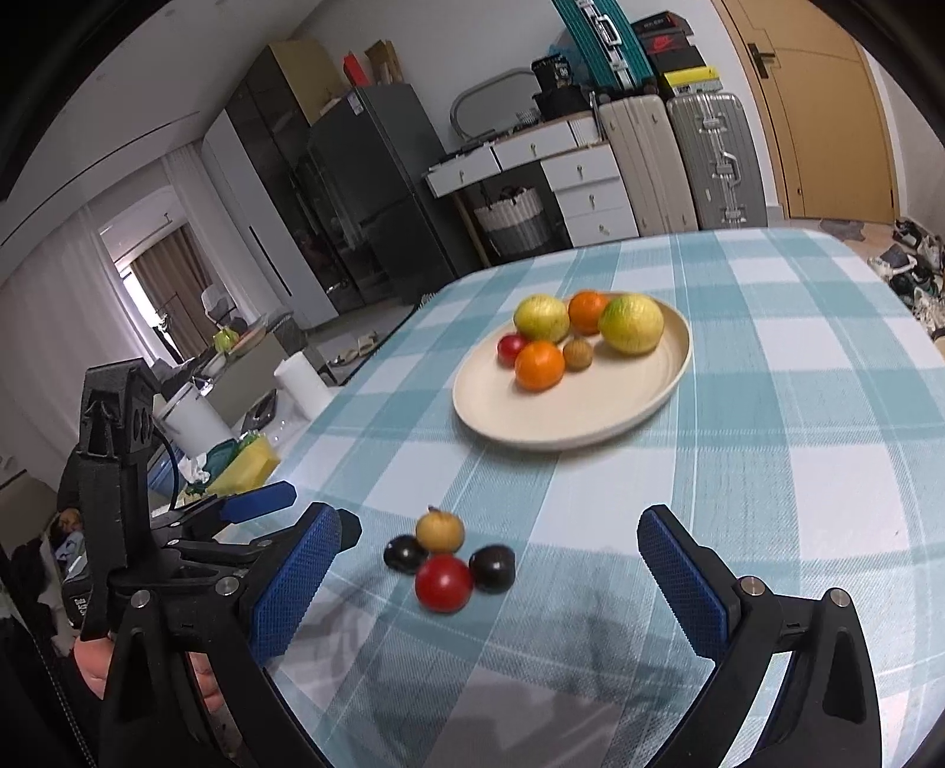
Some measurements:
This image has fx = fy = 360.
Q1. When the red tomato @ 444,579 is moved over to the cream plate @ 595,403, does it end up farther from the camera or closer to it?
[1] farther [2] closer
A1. 1

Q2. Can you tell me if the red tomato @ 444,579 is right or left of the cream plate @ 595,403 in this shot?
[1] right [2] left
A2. 2

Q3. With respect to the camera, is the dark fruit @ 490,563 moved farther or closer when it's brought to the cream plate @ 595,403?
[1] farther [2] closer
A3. 1

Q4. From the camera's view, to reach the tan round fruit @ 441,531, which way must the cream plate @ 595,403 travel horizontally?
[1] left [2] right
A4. 1

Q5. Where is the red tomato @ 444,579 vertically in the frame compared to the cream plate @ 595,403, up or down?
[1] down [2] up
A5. 1

